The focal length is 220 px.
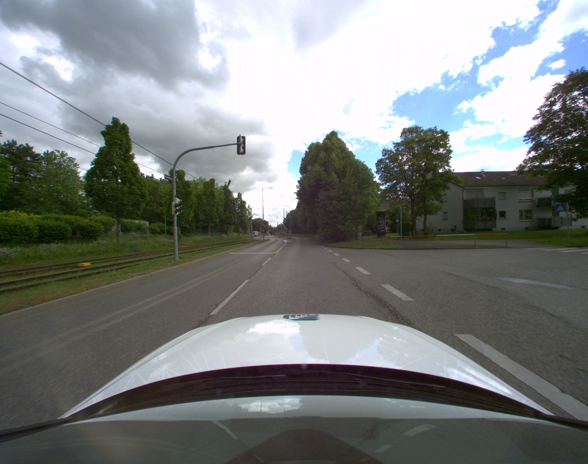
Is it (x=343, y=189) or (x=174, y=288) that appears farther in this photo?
(x=343, y=189)

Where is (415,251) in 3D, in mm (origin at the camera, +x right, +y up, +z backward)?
(8040, -1437, -15131)

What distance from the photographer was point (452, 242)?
2026cm

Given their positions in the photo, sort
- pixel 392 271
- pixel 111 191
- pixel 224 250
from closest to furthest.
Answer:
1. pixel 392 271
2. pixel 224 250
3. pixel 111 191

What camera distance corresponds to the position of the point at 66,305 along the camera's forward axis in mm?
4891

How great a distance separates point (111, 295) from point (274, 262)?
20.9 feet

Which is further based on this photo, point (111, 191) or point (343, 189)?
point (343, 189)

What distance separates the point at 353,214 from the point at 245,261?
15.6 meters

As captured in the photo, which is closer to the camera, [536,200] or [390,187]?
[390,187]

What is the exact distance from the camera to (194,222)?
4141 centimetres

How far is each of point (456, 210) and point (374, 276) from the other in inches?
1185

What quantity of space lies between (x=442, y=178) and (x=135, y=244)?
3155cm

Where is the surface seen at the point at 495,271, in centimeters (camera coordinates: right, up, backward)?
(682, -139, -760)

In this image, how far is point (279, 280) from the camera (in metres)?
7.08

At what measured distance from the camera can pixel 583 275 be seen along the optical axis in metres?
6.63

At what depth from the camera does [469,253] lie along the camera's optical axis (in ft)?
42.6

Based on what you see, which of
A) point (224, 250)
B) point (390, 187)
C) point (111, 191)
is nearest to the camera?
point (224, 250)

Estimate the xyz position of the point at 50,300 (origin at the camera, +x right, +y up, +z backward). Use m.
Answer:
(-5.42, -1.51, -4.80)

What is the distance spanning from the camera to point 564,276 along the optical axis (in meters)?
6.63

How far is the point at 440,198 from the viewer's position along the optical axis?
97.4ft

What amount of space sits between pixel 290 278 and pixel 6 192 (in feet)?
48.9

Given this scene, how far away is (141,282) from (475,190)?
3714 centimetres

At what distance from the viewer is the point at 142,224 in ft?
104
